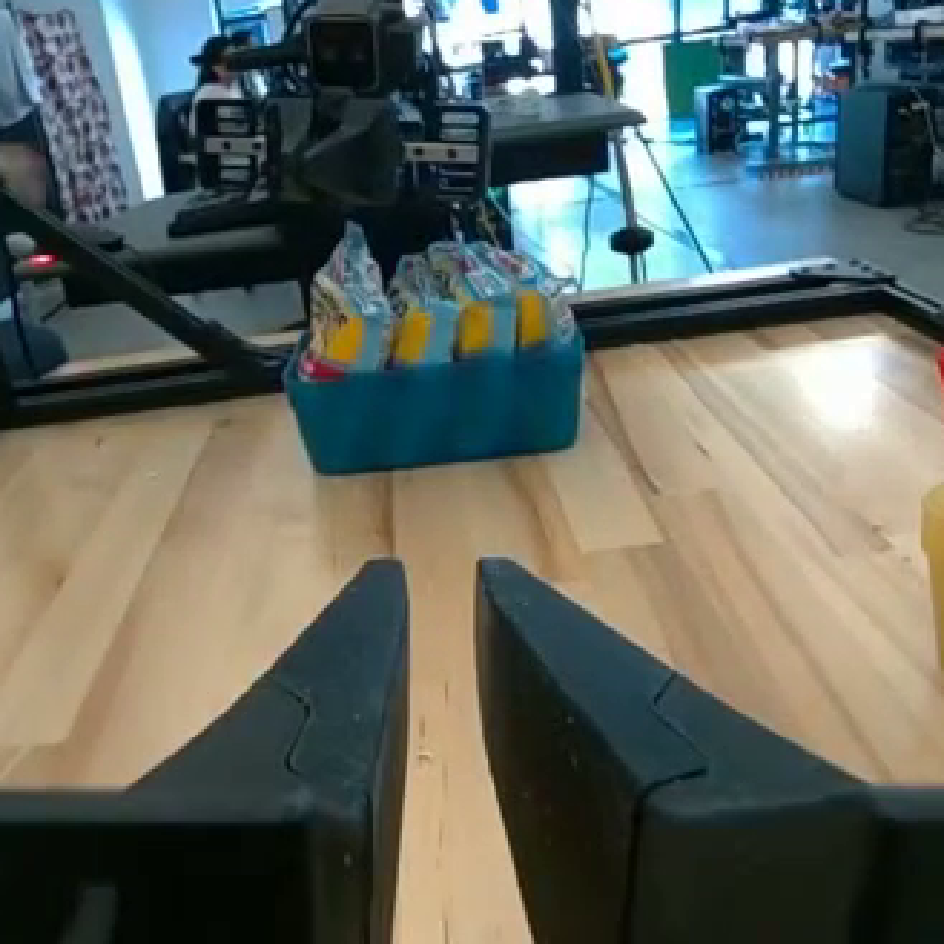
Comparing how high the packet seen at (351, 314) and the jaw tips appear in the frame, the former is higher.
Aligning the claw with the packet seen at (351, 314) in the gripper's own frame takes 1.5 cm to the left and 6.9 cm down.
